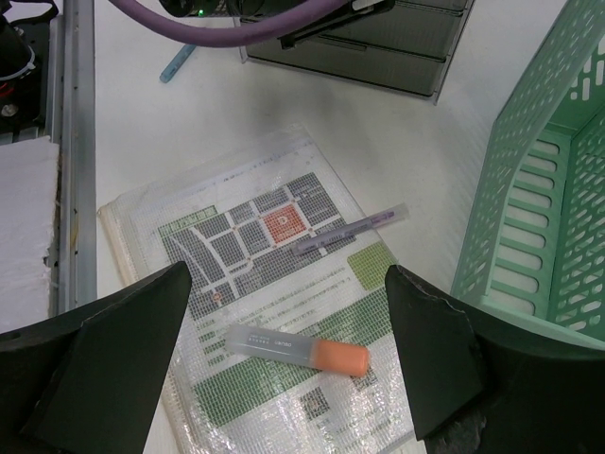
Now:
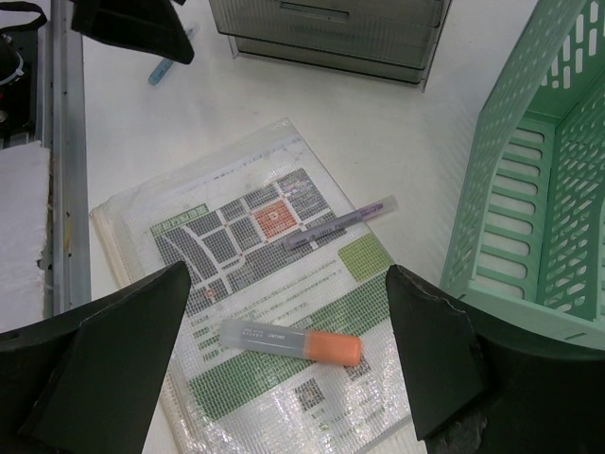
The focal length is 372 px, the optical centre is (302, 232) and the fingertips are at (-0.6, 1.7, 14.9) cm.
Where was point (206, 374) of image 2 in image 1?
[211, 379]
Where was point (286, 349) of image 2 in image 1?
[292, 357]
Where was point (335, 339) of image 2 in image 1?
[342, 348]
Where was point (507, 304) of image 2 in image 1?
[518, 320]
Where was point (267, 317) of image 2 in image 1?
[274, 323]
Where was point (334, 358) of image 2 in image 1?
[340, 368]
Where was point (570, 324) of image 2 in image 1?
[582, 342]
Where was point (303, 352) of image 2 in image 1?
[310, 360]
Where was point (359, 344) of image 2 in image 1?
[366, 354]
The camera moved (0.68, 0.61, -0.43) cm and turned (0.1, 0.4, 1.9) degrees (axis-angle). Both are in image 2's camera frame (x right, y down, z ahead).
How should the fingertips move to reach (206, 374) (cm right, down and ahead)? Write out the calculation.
In image 1: (211, 379)
Lens distortion: small
Without the rotation = (211, 379) rotated by (-0.1, -0.4, -1.9) degrees = (213, 383)
Parallax in y = 383 - 374 = 9 px, too small to triangulate
Estimated depth ≈ 31.0 cm
Right of the camera = (x - centre x) · depth / focal length = (206 - 302) · 31.0 / 372 = -8.0 cm
Down from the camera = (y - centre y) · depth / focal length = (374 - 232) · 31.0 / 372 = 11.8 cm
From the fingertips = (right, down, depth) - fingertips = (-8.0, 11.8, 31.0) - (-0.6, 1.7, 14.9) = (-7.4, 10.1, 16.1) cm
Would the fingertips close on that exact spot? no
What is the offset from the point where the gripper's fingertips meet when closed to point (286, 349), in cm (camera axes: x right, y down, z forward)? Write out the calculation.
In image 1: (292, 357)
Lens distortion: small
Without the rotation = (292, 357) rotated by (-0.1, -0.4, -1.9) degrees = (294, 358)
Parallax in y = 358 - 349 = 9 px, too small to triangulate
Estimated depth ≈ 30.2 cm
Right of the camera = (x - centre x) · depth / focal length = (286 - 302) · 30.2 / 372 = -1.3 cm
Down from the camera = (y - centre y) · depth / focal length = (349 - 232) · 30.2 / 372 = 9.5 cm
From the fingertips = (right, down, depth) - fingertips = (-1.3, 9.5, 30.2) - (-0.6, 1.7, 14.9) = (-0.7, 7.8, 15.3) cm
Would the fingertips close on that exact spot? no
